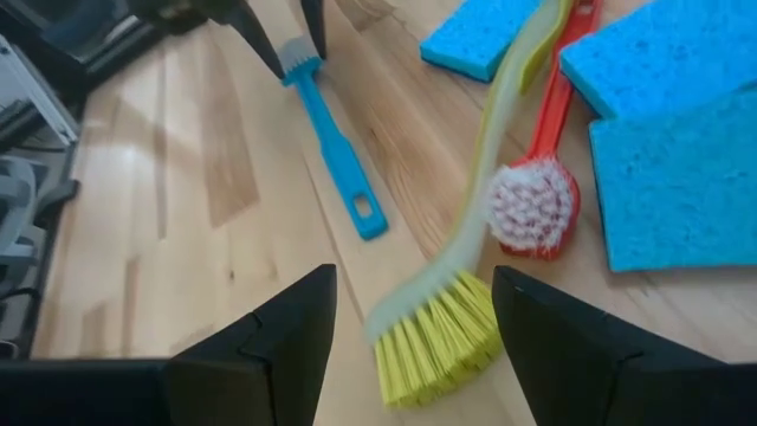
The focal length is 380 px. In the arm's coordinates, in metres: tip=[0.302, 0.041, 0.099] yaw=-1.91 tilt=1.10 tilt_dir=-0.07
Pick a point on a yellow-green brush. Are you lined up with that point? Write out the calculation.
Yellow-green brush: at (432, 331)
Going straight down, the gripper lands at: (474, 343)
Gap right in the picture ≈ -0.016 m
Gap up in the picture ≈ 0.007 m
Picture right, in the arm's axes = (cos(yaw), sin(yaw)) = (cos(-1.91), sin(-1.91)) = (-0.333, -0.943)
Picture up, in the arm's axes = (-sin(yaw), cos(yaw)) = (0.943, -0.333)
Move = gap right · picture right + gap up · picture up = -0.016 · (-0.333, -0.943) + 0.007 · (0.943, -0.333) = (0.012, 0.013) m
New position = tip + move = (0.302, 0.041) + (0.012, 0.013) = (0.314, 0.054) m
Length of the move = √(0.012² + 0.013²) = 0.018 m
Lined up (within 0.02 m)? 0.018 < 0.02, so yes
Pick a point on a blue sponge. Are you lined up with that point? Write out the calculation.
Blue sponge: at (671, 57)
Going straight down, the gripper lands at: (474, 343)
Gap right in the picture ≈ 0.109 m
Gap up in the picture ≈ 0.104 m
Picture right, in the arm's axes = (cos(yaw), sin(yaw)) = (cos(-1.91), sin(-1.91)) = (-0.333, -0.943)
Picture up, in the arm's axes = (-sin(yaw), cos(yaw)) = (0.943, -0.333)
Move = gap right · picture right + gap up · picture up = 0.109 · (-0.333, -0.943) + 0.104 · (0.943, -0.333) = (0.062, -0.137) m
New position = tip + move = (0.302, 0.041) + (0.062, -0.137) = (0.364, -0.096) m
Length of the move = √(0.062² + (-0.137)²) = 0.150 m
Lined up (within 0.02 m)? 0.150 ≥ 0.02, so no
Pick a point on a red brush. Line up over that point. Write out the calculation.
Red brush: at (535, 195)
Going straight down, the gripper lands at: (474, 343)
Gap right in the picture ≈ 0.038 m
Gap up in the picture ≈ 0.051 m
Picture right, in the arm's axes = (cos(yaw), sin(yaw)) = (cos(-1.91), sin(-1.91)) = (-0.333, -0.943)
Picture up, in the arm's axes = (-sin(yaw), cos(yaw)) = (0.943, -0.333)
Move = gap right · picture right + gap up · picture up = 0.038 · (-0.333, -0.943) + 0.051 · (0.943, -0.333) = (0.035, -0.053) m
New position = tip + move = (0.302, 0.041) + (0.035, -0.053) = (0.337, -0.012) m
Length of the move = √(0.035² + (-0.053)²) = 0.064 m
Lined up before moving (within 0.02 m)? 0.064 ≥ 0.02, so no
